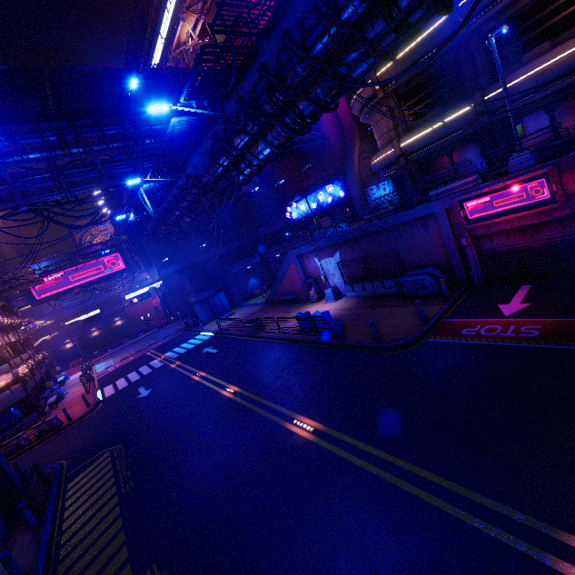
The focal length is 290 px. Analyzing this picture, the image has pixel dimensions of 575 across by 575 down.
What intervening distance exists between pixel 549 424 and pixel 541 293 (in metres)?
7.43

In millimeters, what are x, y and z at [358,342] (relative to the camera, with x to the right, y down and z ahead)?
(3400, 2652, 13935)

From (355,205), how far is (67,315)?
6250 centimetres

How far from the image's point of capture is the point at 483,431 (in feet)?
23.2

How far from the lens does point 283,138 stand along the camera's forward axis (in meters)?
14.6

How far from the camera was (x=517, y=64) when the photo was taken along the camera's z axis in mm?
14760

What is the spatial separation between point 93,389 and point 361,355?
86.8 feet

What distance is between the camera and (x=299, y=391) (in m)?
12.3

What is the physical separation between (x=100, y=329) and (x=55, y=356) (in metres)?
9.24

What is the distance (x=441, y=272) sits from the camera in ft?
50.0

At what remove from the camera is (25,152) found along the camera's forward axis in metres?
18.3

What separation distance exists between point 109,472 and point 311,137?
3319cm

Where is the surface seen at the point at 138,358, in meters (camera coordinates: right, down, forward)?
(-17.05, 8.10, 33.41)

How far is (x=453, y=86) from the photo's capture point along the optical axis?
17235mm

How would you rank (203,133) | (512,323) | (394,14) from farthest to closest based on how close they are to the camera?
1. (203,133)
2. (512,323)
3. (394,14)

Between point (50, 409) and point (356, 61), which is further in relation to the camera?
point (50, 409)

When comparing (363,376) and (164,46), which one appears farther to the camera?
(164,46)

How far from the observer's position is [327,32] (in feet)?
29.4

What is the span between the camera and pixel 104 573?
7.68 meters

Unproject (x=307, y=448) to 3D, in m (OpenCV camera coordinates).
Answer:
(0.62, 4.95, 8.98)

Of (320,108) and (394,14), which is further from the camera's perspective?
(320,108)

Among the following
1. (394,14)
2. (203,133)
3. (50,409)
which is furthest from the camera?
(50,409)

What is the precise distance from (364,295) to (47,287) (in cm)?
4611
